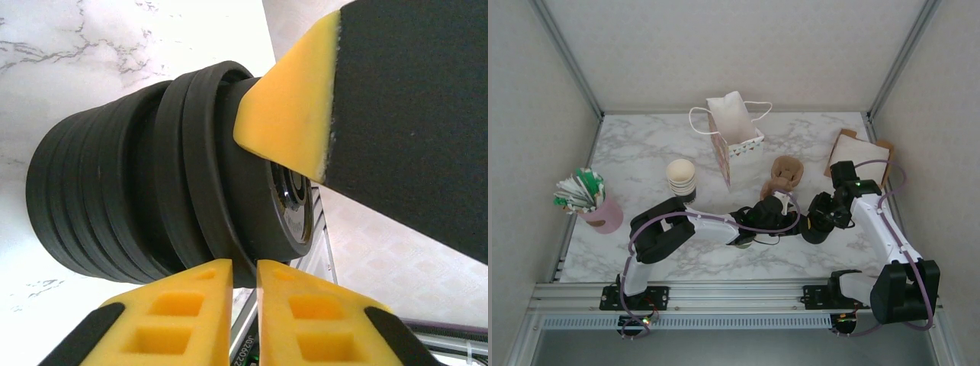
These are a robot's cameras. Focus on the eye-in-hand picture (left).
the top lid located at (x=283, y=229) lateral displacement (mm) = right by 11
